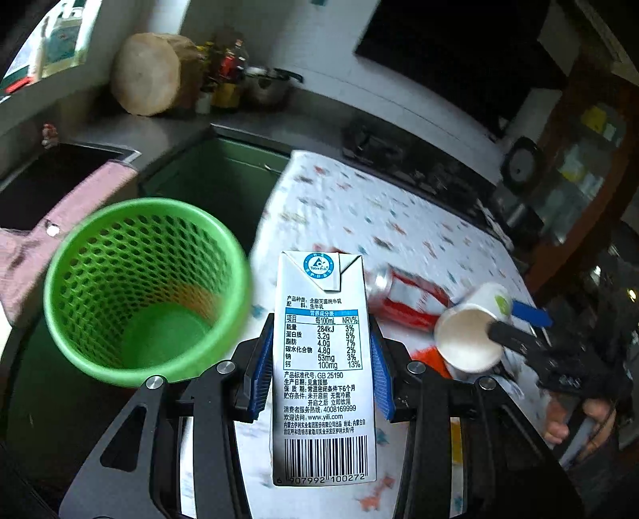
### In terms of distance from the camera, does the upright carton near [324, 359] exceed the spot at [433, 139]? True or false?
false

### Which would the camera see as farther away: the spot at [312, 136] or the spot at [151, 433]? Answer in a sentence.
The spot at [312, 136] is farther.

### Need depth of the spot at [404, 118] from the camera. Round it. Tell me briefly.
Close to 105 centimetres.

### What distance separates the spot at [447, 138] from the camera? Round it. Answer in a sentence.
I'd say 109 centimetres.

### Depth estimate for the spot at [457, 202], please. Round it. Tell me briefly.
Approximately 94 centimetres.

### How far does the spot at [251, 266] lie from the point of view of this shot? Round it. Answer in a sentence.
That's 31 centimetres.

### How far is it from the spot at [457, 202] over to the upright carton near [324, 359]? Round it. Tell me briefly.
About 108 centimetres.

